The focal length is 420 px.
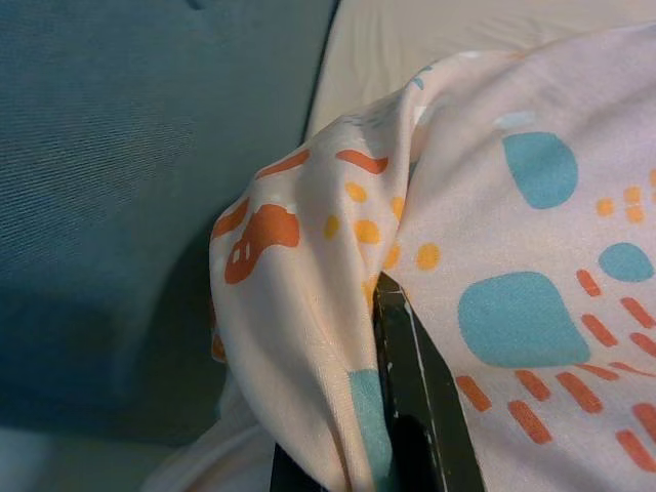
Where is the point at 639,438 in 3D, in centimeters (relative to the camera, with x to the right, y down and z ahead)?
(6.2, 3.9, 8.4)

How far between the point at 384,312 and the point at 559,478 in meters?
0.04

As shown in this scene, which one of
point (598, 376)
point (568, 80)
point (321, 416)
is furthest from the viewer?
point (568, 80)

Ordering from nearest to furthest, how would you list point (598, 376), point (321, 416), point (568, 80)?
point (321, 416) < point (598, 376) < point (568, 80)

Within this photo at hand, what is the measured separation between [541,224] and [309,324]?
3.26 inches

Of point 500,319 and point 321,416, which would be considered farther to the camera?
point 500,319

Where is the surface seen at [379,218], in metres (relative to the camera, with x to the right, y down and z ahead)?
(0.012, -0.007, 0.106)

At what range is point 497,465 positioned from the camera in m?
0.08

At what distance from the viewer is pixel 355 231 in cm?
9.6

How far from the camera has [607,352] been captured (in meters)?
0.11

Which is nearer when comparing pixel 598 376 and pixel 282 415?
pixel 282 415

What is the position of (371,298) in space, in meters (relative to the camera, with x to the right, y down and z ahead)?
(0.009, 0.012, 0.091)

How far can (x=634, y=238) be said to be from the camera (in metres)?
0.13

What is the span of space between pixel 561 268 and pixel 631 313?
0.077ft

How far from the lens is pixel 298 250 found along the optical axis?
93 millimetres

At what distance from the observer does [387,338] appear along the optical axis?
7.9 centimetres

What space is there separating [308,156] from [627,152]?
0.345ft

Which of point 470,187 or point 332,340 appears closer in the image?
point 332,340

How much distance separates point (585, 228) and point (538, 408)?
64 millimetres

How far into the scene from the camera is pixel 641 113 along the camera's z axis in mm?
148

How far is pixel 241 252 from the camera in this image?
10.0 cm

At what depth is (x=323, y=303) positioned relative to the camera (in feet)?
0.27
